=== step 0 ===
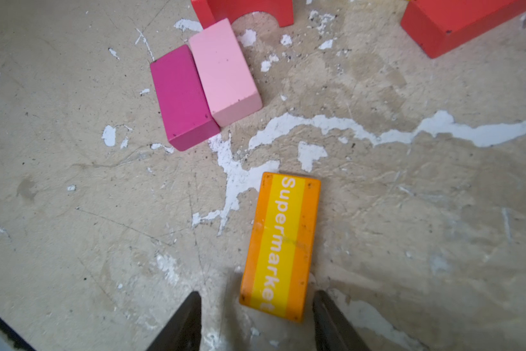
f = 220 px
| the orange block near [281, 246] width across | 1.1 inches |
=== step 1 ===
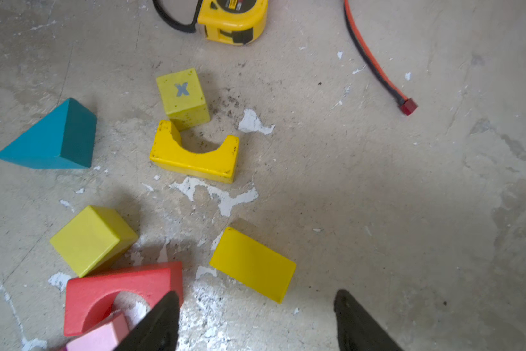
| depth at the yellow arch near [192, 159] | 5.9 inches |
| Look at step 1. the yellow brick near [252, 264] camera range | 6.1 inches |
